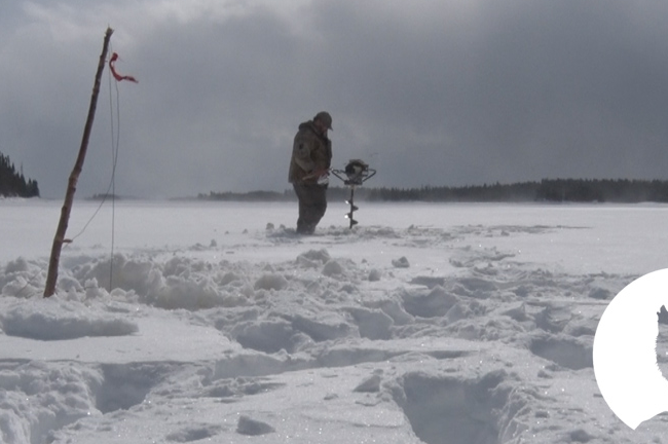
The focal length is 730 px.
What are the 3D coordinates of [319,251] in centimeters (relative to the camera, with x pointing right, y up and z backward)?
(-17, -33, -821)

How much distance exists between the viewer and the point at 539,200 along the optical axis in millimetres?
51435

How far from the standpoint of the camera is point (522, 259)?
8.79 metres

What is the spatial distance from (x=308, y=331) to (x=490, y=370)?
1.51m

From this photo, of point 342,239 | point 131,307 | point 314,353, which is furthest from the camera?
point 342,239

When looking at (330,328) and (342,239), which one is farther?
(342,239)

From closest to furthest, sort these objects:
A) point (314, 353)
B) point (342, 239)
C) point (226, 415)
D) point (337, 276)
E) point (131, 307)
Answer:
point (226, 415) < point (314, 353) < point (131, 307) < point (337, 276) < point (342, 239)

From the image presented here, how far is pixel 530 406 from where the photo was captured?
3477 mm

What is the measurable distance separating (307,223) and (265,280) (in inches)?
288

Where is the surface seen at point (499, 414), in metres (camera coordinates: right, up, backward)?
(0.80, -0.93, -3.58)

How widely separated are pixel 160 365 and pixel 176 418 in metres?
0.85

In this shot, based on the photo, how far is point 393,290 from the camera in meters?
6.46

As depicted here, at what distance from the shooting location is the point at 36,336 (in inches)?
188

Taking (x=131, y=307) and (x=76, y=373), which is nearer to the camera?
(x=76, y=373)

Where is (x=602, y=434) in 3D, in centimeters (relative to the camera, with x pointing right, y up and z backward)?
(112, -89, -313)

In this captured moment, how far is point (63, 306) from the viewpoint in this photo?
5298mm

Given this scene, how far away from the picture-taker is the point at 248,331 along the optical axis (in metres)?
5.05

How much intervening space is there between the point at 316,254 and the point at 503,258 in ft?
7.90

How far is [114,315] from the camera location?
5255 millimetres

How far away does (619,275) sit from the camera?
23.4 feet

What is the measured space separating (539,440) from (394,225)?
44.2 feet

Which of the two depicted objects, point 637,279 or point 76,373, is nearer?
point 76,373

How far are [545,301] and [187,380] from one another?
3119 millimetres
